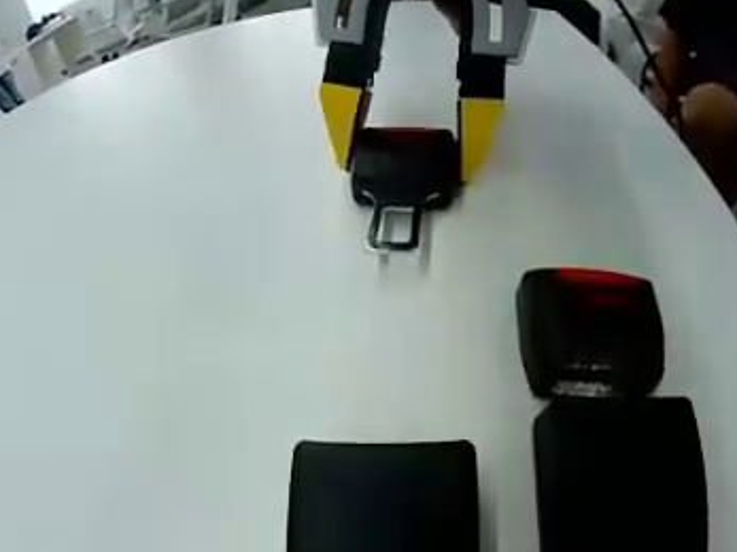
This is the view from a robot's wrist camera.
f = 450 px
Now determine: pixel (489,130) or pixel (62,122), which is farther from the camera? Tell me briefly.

Pixel (62,122) lies farther out.

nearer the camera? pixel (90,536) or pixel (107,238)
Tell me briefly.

Pixel (90,536) is in front.

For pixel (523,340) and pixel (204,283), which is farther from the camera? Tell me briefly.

Pixel (204,283) sits farther back.

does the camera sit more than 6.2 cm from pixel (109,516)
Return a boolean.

True

